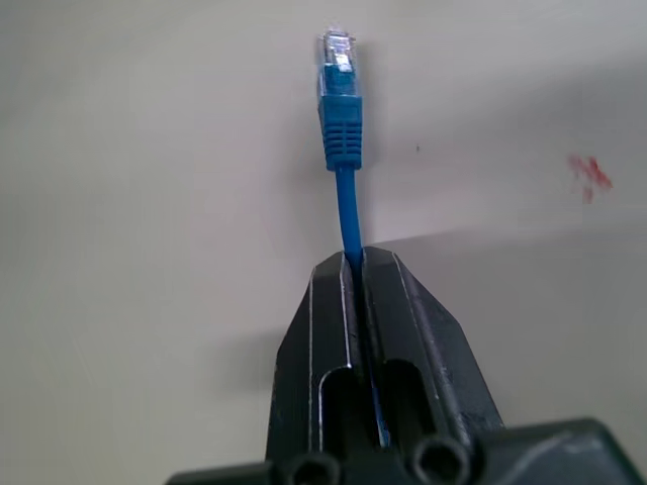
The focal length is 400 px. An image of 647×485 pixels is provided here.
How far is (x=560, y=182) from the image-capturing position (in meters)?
0.109

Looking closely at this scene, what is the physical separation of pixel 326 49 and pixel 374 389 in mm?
96

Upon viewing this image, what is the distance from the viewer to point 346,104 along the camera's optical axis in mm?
101

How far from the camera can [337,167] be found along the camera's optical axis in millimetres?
102

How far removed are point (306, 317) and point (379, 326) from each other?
0.045 feet

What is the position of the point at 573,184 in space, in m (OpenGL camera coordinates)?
(0.071, 0.016, -0.109)

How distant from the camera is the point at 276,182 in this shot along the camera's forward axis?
0.122 m

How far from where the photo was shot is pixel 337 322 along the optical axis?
2.73 inches

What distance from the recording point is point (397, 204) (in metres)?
0.111

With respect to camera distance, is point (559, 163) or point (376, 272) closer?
point (376, 272)

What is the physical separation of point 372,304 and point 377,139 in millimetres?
62

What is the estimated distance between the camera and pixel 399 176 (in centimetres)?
11.4

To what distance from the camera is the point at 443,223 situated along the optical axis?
0.108 metres

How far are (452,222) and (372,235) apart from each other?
0.022 m

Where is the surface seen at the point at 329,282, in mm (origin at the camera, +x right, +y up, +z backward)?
(2, -8, -81)

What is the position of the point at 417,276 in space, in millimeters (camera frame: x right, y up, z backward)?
(26, -9, -106)

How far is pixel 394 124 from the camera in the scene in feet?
0.388

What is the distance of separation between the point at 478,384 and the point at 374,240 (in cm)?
5.5

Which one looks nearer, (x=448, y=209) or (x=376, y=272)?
(x=376, y=272)

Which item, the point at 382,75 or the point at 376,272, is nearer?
the point at 376,272

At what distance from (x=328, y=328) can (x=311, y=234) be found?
5.1cm
